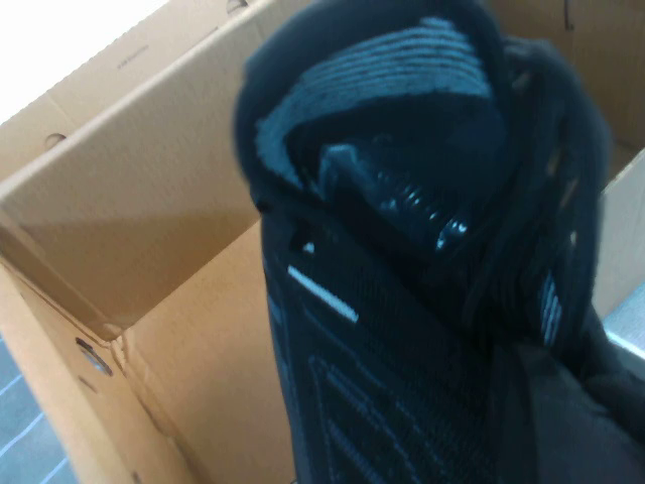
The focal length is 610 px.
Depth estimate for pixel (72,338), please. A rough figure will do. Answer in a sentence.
I'd estimate 31 centimetres.
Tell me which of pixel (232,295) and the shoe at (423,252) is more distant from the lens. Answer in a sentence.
I'd go with pixel (232,295).
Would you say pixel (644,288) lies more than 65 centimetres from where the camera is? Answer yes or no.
no
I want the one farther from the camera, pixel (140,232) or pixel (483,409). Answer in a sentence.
I'd go with pixel (140,232).
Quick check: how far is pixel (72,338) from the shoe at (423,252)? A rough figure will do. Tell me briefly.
Just about 23 centimetres.
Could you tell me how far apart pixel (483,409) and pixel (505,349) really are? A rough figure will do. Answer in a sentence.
I'd say 2 centimetres.
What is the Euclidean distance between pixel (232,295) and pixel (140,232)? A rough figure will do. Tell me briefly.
Just about 7 centimetres.
